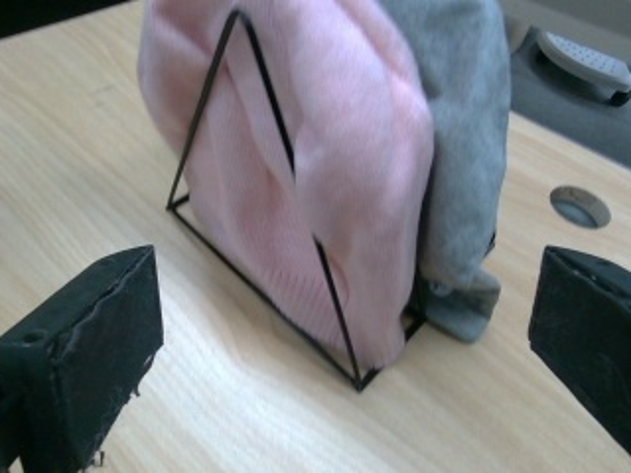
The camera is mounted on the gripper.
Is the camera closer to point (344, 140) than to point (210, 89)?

Yes.

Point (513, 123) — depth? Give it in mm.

433 mm.

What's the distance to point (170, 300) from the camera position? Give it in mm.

273 mm.

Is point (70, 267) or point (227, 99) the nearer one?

Point (227, 99).

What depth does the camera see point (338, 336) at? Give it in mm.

252 mm.

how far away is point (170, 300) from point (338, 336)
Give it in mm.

110 mm.

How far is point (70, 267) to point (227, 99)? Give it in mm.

176 mm.

